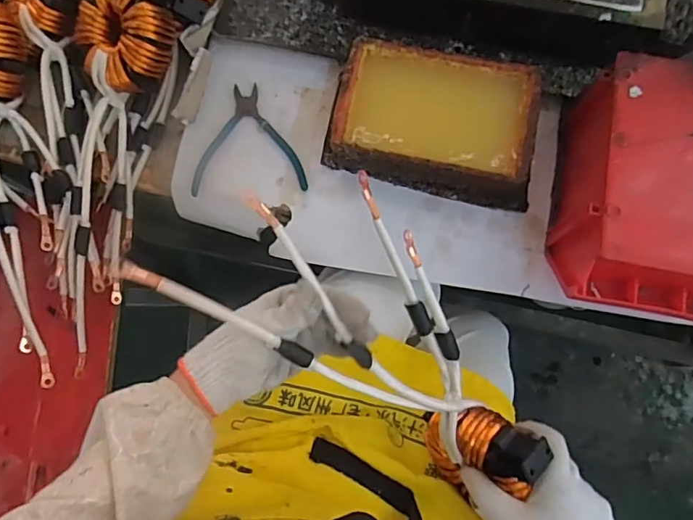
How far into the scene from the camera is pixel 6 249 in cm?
53.1

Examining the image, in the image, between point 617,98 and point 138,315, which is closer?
point 617,98

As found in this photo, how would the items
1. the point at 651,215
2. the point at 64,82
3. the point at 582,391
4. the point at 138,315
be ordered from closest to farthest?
the point at 651,215
the point at 64,82
the point at 138,315
the point at 582,391

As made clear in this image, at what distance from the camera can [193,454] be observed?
40.0cm

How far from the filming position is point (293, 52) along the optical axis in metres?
0.623

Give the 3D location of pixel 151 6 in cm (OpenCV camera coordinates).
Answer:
(-20.2, -26.2, 52.4)

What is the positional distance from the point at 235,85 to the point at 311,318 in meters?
0.342

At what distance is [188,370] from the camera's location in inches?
16.06

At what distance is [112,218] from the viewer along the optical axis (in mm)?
605

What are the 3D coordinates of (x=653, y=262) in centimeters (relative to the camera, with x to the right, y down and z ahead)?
(26.0, 0.2, 44.5)

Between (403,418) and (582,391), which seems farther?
(582,391)

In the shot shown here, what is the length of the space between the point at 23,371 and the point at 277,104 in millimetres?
437

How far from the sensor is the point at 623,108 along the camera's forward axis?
1.577 feet

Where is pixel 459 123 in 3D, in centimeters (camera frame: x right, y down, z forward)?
(12.3, -15.0, 56.7)

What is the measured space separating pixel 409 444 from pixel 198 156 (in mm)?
394

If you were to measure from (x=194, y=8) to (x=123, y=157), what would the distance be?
186 mm

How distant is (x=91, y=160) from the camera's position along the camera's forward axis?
0.560 m

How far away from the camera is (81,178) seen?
1.829 ft

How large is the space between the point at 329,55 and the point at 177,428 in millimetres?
450

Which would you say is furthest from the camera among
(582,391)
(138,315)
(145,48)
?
(582,391)

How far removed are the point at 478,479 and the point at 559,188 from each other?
0.316m

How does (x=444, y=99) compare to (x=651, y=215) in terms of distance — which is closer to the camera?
(x=651, y=215)

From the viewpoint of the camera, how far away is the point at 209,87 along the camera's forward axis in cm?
60.1
